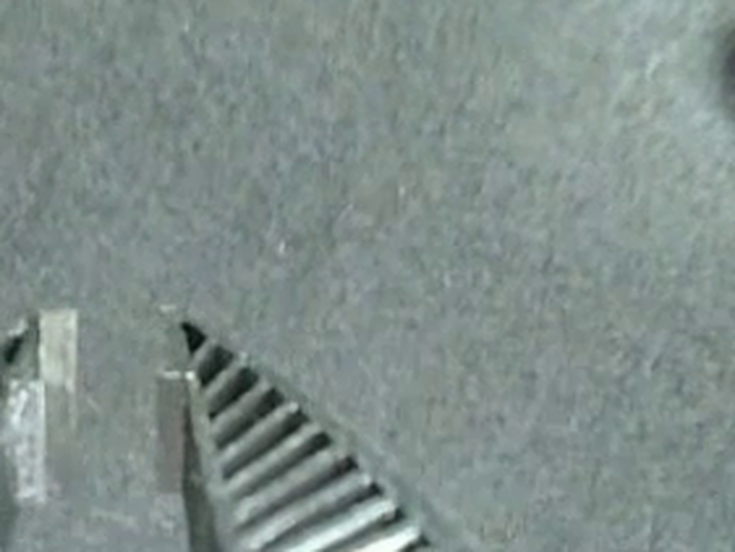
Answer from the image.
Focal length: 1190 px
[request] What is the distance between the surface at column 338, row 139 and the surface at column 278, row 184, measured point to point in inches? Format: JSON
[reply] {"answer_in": 0.4}
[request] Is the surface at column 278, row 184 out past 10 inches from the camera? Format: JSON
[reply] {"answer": false}
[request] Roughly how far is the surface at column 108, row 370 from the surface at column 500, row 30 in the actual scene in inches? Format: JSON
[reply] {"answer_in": 3.1}
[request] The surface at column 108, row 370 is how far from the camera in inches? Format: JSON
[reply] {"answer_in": 7.0}
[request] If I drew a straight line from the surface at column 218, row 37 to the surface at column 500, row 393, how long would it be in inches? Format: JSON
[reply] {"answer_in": 2.8}
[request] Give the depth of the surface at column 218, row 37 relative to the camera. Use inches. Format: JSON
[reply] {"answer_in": 6.7}
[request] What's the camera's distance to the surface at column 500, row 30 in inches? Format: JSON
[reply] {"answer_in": 7.1}
